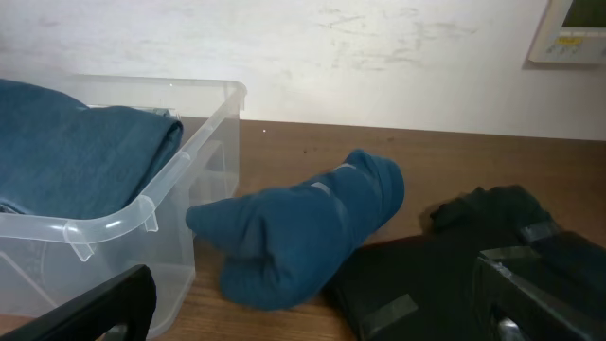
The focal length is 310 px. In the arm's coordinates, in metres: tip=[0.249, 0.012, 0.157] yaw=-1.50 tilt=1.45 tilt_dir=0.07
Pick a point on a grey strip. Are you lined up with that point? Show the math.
Grey strip: pixel (512, 252)
Spot straight below the gripper: below the image
Error right in the image: about 0.185 m
Error up in the image: about 0.126 m
Image right, in the arm's axes = (cos(yaw), sin(yaw)) = (cos(-1.50), sin(-1.50)) = (0.071, -0.997)
Image up, in the arm's axes = (-sin(yaw), cos(yaw)) = (0.997, 0.071)
Move = error right * image right + error up * image up = 0.185 * (0.071, -0.997) + 0.126 * (0.997, 0.071) = (0.139, -0.175) m
Goal = tip + move = (0.249, 0.012) + (0.139, -0.175) = (0.388, -0.163) m
Distance to move = sqrt(0.139^2 + (-0.175)^2) = 0.223 m
Lined up (within 0.02 m)? 0.223 >= 0.02, so no
